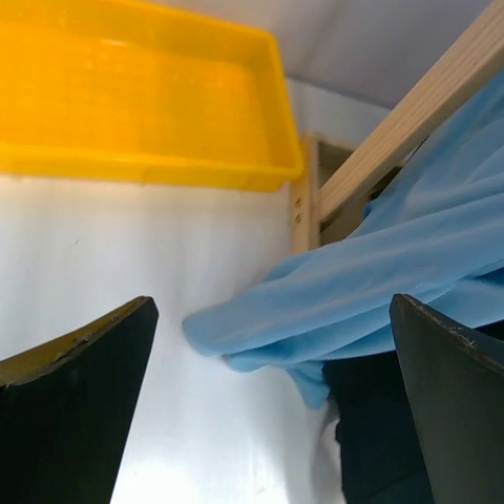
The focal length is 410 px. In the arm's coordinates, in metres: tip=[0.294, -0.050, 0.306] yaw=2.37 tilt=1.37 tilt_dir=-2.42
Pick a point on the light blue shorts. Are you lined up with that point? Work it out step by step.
Light blue shorts: pixel (441, 252)
Going straight down, the gripper lands at: (156, 399)
Error right in the image: about 0.112 m
Error up in the image: about 0.050 m
Image right, in the arm's axes = (cos(yaw), sin(yaw)) = (cos(2.37), sin(2.37)) = (-0.717, 0.697)
Image up, in the arm's axes = (-sin(yaw), cos(yaw)) = (-0.697, -0.717)
Move = error right * image right + error up * image up = 0.112 * (-0.717, 0.697) + 0.050 * (-0.697, -0.717) = (-0.115, 0.042) m
New position = tip + move = (0.294, -0.050) + (-0.115, 0.042) = (0.179, -0.008) m
Distance to move = sqrt((-0.115)^2 + 0.042^2) = 0.122 m
Lined up (within 0.02 m)? 0.122 >= 0.02, so no
